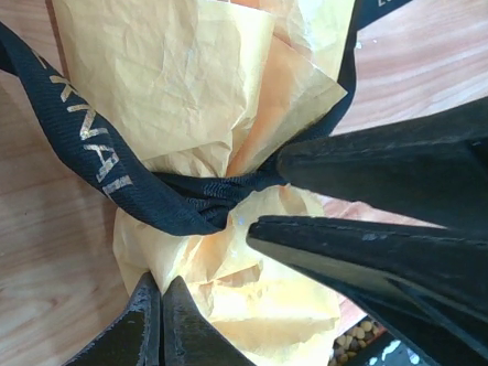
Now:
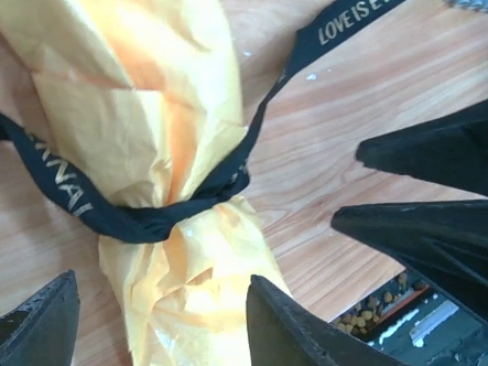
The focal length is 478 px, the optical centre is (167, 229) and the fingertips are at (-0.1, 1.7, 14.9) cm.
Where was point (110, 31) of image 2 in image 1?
out of view
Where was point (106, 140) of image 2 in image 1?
[167, 76]
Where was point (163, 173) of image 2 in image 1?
[237, 135]
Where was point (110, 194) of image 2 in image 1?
[152, 157]
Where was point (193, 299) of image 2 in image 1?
[221, 302]
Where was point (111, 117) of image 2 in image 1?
[185, 42]
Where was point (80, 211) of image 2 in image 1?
[115, 186]
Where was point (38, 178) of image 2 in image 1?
[50, 127]
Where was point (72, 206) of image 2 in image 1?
[102, 178]
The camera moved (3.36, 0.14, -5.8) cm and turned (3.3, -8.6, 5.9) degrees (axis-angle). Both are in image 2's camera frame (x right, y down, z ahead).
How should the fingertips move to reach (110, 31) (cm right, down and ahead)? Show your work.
Match in image 1: out of view, so can't triangulate
Depth ~ 16.2 cm
Right of the camera = (x - centre x) * depth / focal length = (110 - 167) * 16.2 / 478 = -1.9 cm
Down from the camera = (y - centre y) * depth / focal length = (31 - 229) * 16.2 / 478 = -6.7 cm
From the fingertips = (right, down, depth) - fingertips = (-1.9, -6.7, 16.2) - (-0.1, 1.7, 14.9) = (-1.8, -8.4, 1.3) cm
Between the fingers? no
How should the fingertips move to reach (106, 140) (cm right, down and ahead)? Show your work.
Match in image 1: (167, 76)
Lens distortion: small
Without the rotation = (167, 76) rotated by (-3.3, 8.6, -5.9) degrees = (224, 102)
Parallax in x = 224 - 106 = 118 px
Pixels from centre = 224 - 167 = 57 px
Depth = (focal length * move right - pixels from centre * move ahead) / parallax = (478 * 3.36 - 57 * (-5.8)) / 118 = (1606.08 - (-330.6)) / 118 = 1936.68 / 118 = 16.4 cm
Right of the camera = (x - centre x) * depth / focal length = (106 - 167) * 16.4 / 478 = -2.1 cm
Down from the camera = (y - centre y) * depth / focal length = (140 - 229) * 16.4 / 478 = -3.1 cm
From the fingertips = (right, down, depth) - fingertips = (-2.1, -3.1, 16.4) - (-0.1, 1.7, 14.9) = (-2.0, -4.8, 1.5) cm
Between the fingers? no
